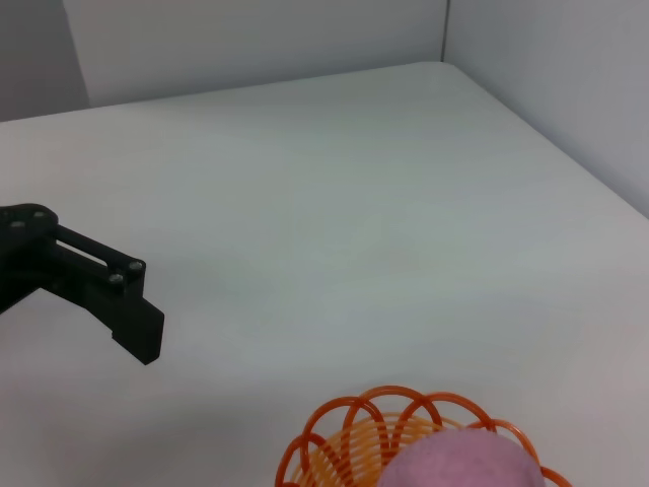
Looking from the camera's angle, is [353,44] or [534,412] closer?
[534,412]

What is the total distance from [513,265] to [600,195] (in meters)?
0.12

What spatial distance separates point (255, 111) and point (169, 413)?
0.36 meters

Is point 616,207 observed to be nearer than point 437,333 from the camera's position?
No

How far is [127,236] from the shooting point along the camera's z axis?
453mm

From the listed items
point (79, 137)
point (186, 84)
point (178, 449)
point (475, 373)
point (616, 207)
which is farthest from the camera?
point (186, 84)

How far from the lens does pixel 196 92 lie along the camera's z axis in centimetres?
66.0

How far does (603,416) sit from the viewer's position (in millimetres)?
328

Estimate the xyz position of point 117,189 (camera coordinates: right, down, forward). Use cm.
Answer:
(-17.4, -4.6, 50.4)

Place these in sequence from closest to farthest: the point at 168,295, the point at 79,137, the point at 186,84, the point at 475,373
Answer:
1. the point at 475,373
2. the point at 168,295
3. the point at 79,137
4. the point at 186,84

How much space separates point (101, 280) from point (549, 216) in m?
0.35

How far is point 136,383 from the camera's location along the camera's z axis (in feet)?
1.14

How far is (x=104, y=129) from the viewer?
0.58 m

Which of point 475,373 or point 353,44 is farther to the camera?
point 353,44

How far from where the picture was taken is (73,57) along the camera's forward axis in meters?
0.62

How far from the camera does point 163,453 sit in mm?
312

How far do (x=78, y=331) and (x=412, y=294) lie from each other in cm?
21.0

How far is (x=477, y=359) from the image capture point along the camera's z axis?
0.36 metres

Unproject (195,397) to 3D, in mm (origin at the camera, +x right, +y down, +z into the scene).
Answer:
(-74, 83, 339)

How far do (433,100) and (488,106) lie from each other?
5.5 cm

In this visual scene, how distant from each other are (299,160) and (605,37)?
0.26 meters

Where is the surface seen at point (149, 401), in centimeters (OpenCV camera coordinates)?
(-9.9, 8.5, 33.7)

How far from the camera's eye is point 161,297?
401 mm
